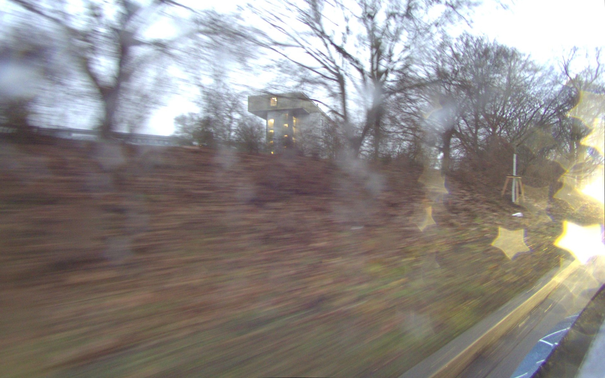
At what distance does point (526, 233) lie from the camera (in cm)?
853

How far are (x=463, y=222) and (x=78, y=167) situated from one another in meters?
9.23

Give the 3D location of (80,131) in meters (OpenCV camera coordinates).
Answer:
(-4.96, -1.17, 7.10)

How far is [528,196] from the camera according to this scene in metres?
16.7

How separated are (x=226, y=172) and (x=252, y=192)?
1.25 meters

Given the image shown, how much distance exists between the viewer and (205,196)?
597 centimetres

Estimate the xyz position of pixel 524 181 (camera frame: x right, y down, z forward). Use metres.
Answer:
(13.44, -0.24, 18.57)

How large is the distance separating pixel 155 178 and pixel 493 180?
58.8ft

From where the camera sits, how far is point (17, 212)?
4160 millimetres

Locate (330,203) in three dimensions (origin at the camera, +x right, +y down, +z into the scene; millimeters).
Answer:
(780, 433, 7669)

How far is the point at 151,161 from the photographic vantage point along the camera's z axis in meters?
6.34

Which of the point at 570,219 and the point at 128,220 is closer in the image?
the point at 128,220

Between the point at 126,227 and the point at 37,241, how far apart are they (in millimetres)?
956

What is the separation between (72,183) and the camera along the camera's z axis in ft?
16.7

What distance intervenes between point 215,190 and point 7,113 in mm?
3847

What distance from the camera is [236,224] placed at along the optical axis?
538 centimetres

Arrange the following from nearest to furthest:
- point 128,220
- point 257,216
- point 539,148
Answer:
point 128,220, point 257,216, point 539,148

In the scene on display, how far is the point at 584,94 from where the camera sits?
20.7 metres

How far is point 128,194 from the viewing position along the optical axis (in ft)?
17.2

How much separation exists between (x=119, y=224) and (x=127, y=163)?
6.87 ft

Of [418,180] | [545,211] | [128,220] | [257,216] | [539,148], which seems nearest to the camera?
[128,220]
